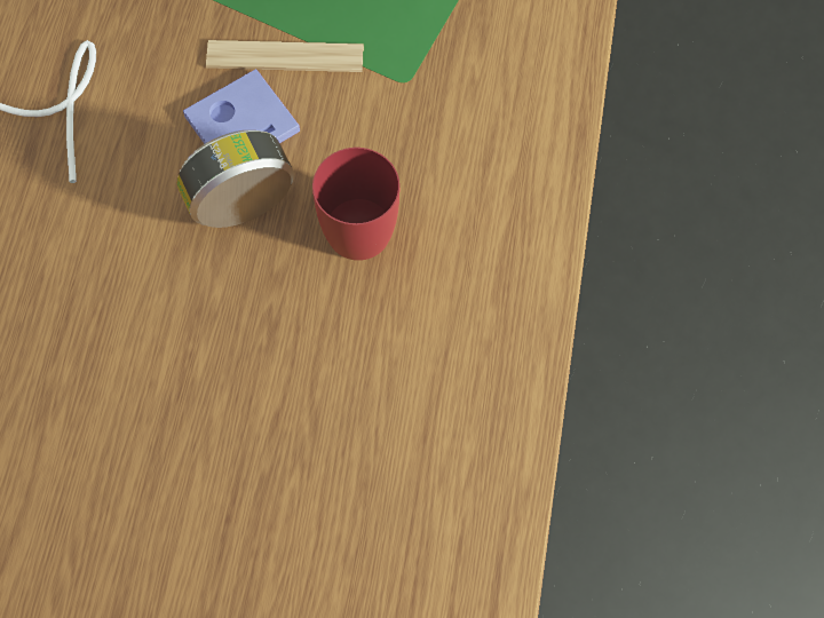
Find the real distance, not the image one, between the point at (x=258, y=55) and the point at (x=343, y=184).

15 centimeters

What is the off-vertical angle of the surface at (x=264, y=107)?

90°

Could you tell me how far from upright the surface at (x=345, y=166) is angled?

2°

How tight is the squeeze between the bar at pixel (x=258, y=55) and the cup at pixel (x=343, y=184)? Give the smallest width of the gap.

12 centimeters

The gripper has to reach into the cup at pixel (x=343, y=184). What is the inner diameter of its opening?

6 centimeters

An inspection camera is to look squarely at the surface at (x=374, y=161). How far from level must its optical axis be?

1°

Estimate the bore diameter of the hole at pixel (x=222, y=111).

2 centimeters

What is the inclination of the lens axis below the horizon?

68°

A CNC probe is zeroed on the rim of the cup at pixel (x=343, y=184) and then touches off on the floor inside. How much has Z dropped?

7 centimeters

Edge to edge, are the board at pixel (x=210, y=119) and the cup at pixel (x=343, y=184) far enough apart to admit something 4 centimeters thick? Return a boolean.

true

